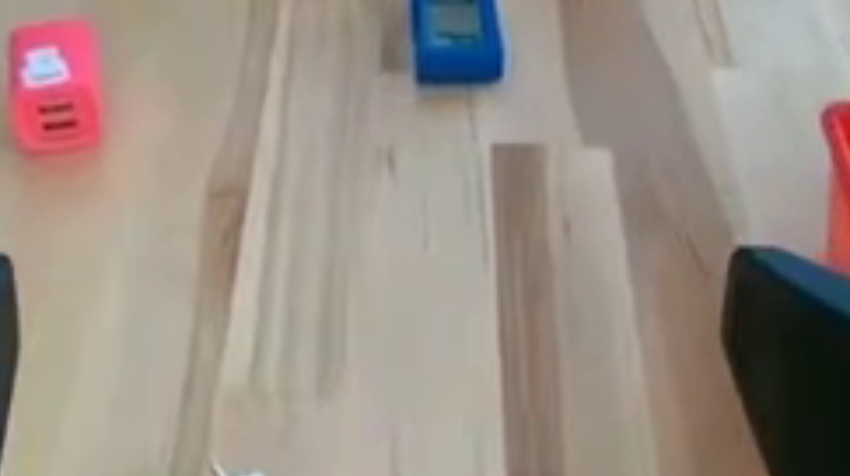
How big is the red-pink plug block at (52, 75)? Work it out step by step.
Real size ≈ 5.1 cm
Edges: (47, 24), (60, 153)
Size in the image = sqrt((60 - 47)^2 + (153 - 24)^2) = 130 px
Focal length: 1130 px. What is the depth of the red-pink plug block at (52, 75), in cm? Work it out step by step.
Distance from the camera = focal length * real size / size in the image = 1130 * 5.1 / 130 = 44.3 cm
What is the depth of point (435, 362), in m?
0.362
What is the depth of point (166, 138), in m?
0.445
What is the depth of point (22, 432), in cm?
35.1
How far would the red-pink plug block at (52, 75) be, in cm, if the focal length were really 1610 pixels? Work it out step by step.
Distance from the camera = focal length * real size / size in the image = 1610 * 5.1 / 130 = 63.2 cm
